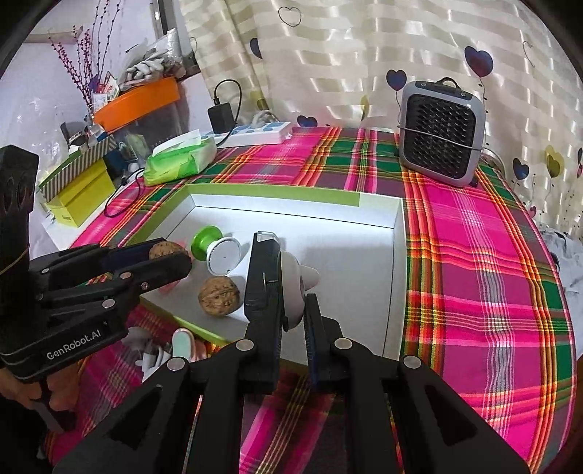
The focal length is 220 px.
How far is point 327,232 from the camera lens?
8.12 inches

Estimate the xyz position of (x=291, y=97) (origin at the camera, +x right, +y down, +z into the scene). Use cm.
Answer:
(0.1, -32.4, 41.9)

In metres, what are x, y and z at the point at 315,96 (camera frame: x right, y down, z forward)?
(0.053, -0.316, 0.401)

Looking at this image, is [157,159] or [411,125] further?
[157,159]

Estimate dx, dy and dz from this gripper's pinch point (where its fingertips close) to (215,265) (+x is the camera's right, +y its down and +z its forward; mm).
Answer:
(-61, -20, 43)

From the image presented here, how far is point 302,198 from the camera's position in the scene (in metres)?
0.212

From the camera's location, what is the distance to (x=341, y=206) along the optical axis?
0.202m

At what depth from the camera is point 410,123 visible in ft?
0.774

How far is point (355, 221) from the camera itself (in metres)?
0.206

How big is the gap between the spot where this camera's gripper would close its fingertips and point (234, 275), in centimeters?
7.6

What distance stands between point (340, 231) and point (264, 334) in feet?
0.456

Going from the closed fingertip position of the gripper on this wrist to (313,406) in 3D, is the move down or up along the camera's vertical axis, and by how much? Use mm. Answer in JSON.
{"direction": "down", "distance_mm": 60}

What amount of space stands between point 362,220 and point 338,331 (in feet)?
0.448

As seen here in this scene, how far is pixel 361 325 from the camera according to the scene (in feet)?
0.461

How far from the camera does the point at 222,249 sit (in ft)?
0.565

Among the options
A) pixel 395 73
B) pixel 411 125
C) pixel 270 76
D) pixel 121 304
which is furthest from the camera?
pixel 270 76

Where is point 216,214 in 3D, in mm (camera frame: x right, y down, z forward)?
(-88, -35, 253)

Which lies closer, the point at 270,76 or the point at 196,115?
the point at 270,76

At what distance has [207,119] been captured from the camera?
548mm

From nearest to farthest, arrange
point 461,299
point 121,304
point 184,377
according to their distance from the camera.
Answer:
point 184,377 → point 121,304 → point 461,299

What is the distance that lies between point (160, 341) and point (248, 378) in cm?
12.4

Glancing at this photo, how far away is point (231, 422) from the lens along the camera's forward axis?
0.046 metres

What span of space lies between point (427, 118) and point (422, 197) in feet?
0.350

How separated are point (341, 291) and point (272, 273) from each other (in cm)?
5.4

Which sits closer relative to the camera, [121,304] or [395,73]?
[121,304]

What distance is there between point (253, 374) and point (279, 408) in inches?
2.62

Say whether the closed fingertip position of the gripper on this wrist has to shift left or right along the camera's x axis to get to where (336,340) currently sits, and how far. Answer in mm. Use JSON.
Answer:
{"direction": "right", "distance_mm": 17}
